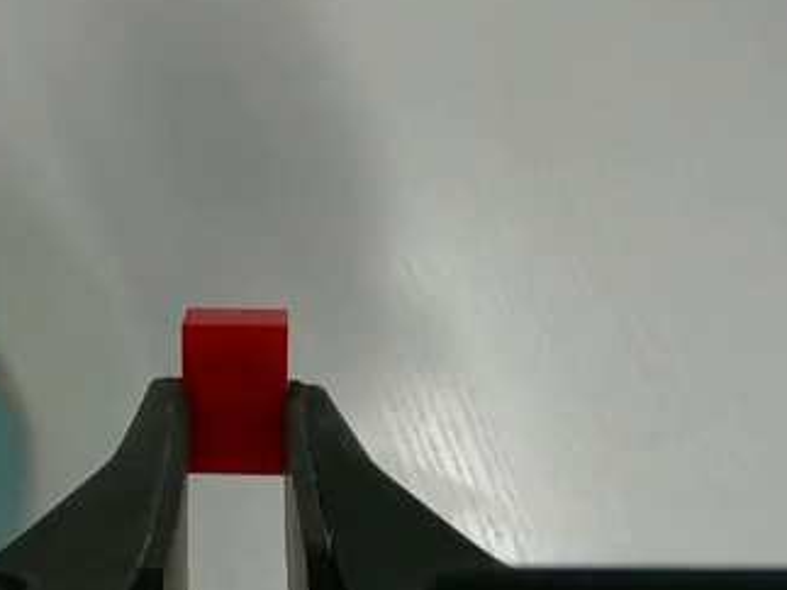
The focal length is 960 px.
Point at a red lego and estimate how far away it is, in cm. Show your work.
Position in the image: (232, 347)
Endpoints: (236, 310), (236, 474)
Size in pixels = 474 − 310 = 164 px
True size ≈ 2.4 cm
Distance from the camera = focal length × true size ÷ size in pixels = 960 × 2.4 ÷ 164 = 14.0 cm
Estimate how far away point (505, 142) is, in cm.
35.5
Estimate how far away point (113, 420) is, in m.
0.367
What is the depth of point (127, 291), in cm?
36.5
